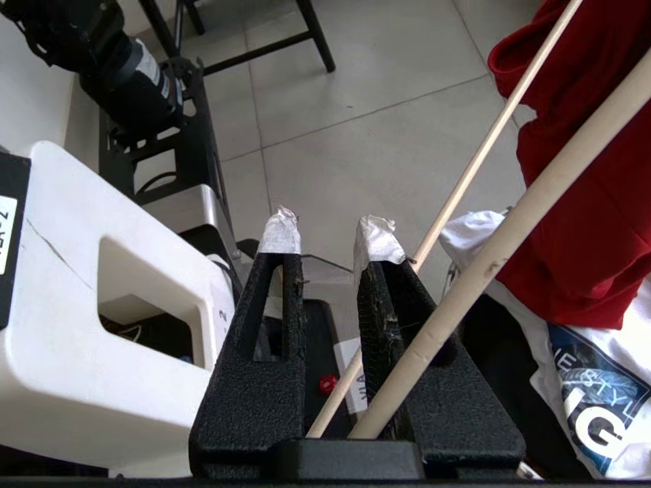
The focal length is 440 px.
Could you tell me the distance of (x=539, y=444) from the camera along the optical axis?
1.638ft

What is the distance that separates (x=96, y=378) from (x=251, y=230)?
924 millimetres

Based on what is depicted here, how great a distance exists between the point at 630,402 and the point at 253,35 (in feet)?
4.689

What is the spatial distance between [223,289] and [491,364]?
34.3 centimetres

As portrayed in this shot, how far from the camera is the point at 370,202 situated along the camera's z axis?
1068 millimetres

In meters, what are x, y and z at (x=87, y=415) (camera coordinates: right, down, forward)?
(-0.126, 0.091, 0.221)

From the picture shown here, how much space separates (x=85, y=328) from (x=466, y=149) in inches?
39.25

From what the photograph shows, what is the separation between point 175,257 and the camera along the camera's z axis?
1.134 ft

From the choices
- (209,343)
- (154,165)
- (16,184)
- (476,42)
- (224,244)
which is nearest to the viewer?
(16,184)

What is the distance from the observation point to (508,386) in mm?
533

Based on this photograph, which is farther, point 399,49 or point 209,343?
point 399,49

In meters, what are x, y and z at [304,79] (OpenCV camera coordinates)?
(-0.064, -0.490, 1.303)

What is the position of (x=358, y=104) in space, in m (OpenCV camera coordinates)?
(0.087, -0.382, 1.206)

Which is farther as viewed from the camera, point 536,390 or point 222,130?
point 222,130

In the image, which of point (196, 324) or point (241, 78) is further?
point (241, 78)

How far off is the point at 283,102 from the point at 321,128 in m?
0.173

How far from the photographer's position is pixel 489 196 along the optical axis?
99.3 centimetres

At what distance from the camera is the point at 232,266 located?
1.541 feet

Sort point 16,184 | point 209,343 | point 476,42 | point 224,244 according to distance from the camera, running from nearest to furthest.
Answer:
1. point 16,184
2. point 209,343
3. point 224,244
4. point 476,42

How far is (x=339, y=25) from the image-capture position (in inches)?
53.61

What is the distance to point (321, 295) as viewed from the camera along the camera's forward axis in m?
0.716

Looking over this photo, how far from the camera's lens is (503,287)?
57.2 cm

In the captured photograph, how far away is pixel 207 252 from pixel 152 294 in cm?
12.0
